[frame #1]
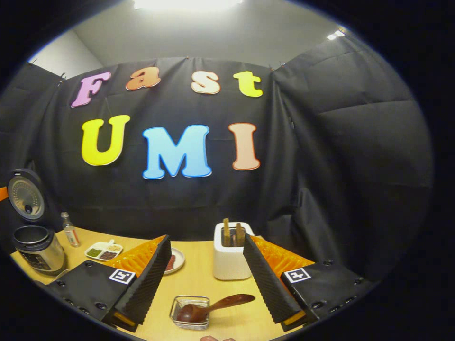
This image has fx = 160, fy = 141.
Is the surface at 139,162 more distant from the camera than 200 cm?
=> Nope
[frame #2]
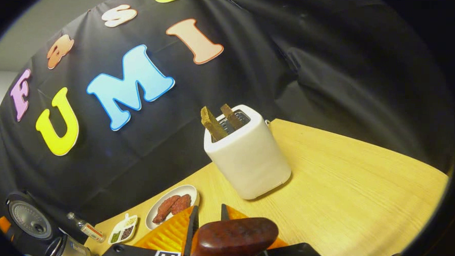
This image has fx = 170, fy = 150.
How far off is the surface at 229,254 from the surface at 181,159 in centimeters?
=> About 63.9 cm
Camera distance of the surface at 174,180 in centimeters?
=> About 64.7 cm
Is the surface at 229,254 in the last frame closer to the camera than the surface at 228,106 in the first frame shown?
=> Yep
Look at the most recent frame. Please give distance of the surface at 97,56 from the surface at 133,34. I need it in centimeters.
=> About 21.3 cm
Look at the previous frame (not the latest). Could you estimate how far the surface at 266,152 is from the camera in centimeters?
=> About 89.4 cm
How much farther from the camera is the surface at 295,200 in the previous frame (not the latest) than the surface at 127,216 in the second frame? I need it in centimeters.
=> 37.3 cm
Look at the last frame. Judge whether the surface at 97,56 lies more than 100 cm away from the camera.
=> Nope
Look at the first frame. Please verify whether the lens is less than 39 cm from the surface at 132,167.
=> Nope
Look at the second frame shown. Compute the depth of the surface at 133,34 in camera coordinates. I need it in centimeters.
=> About 57.1 cm
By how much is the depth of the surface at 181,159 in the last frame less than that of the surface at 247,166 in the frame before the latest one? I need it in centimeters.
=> 18.8 cm
